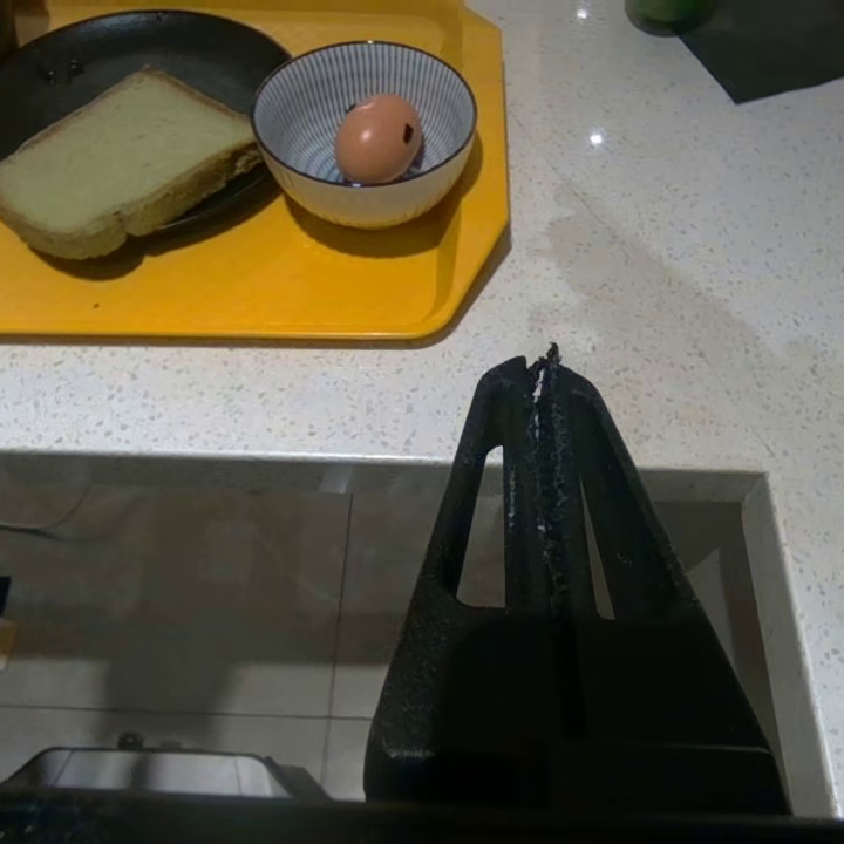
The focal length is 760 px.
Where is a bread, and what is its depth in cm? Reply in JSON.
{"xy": [147, 150], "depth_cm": 41.2}
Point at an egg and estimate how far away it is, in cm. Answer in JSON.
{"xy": [376, 144], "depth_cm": 39.8}
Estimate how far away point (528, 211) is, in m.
0.428
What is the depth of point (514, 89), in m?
0.486
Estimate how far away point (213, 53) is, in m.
0.477
